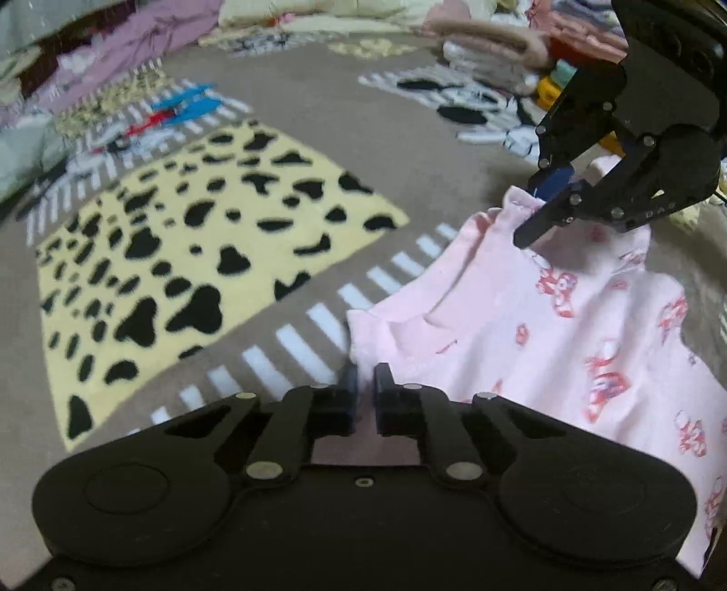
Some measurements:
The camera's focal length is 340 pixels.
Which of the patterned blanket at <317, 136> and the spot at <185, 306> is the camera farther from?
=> the patterned blanket at <317, 136>
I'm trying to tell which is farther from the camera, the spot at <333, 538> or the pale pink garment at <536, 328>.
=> the pale pink garment at <536, 328>
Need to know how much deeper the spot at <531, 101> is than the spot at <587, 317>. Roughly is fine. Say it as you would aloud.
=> two hundred forty-five millimetres
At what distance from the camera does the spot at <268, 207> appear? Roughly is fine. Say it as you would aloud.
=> two hundred fifty-four millimetres
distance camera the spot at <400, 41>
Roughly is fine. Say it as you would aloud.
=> five hundred seventy-one millimetres
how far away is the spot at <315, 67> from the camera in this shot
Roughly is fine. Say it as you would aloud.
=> four hundred sixty-five millimetres
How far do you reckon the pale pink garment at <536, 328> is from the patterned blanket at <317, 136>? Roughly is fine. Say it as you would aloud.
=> two hundred seventy-four millimetres
